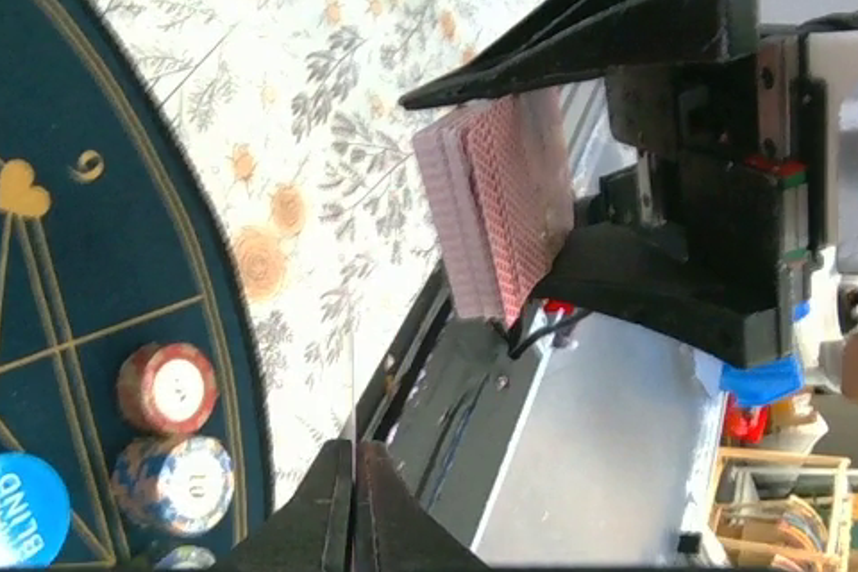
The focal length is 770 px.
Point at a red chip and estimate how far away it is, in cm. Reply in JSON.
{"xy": [168, 388], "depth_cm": 33.4}
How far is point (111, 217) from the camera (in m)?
0.336
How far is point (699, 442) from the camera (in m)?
0.995
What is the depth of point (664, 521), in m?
0.869
